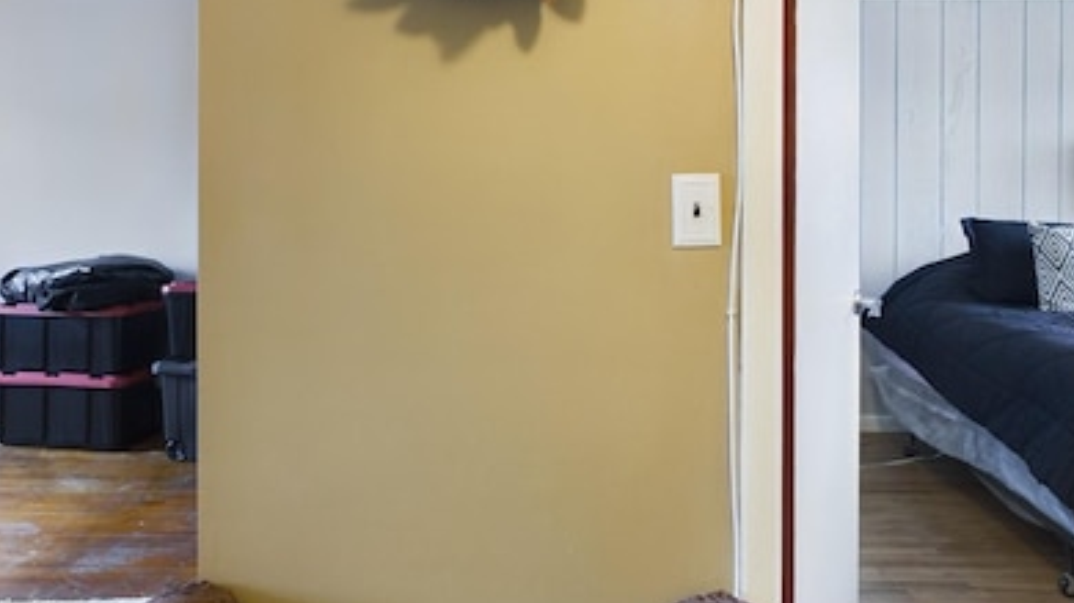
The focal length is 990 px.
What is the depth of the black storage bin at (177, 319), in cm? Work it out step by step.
Opposite edges: (179, 278), (180, 361)
Real size ≈ 38.3 cm
Size in the image = sqrt((180 - 179)^2 + (361 - 278)^2) = 83 px
Depth = focal length * real size / size in the image = 990 * 38.3 / 83 = 456.8 cm
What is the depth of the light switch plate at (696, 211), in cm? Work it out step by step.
Opposite edges: (695, 173), (695, 249)
Real size ≈ 13.6 cm
Size in the image = 249 - 173 = 76 px
Depth = focal length * real size / size in the image = 990 * 13.6 / 76 = 177.2 cm
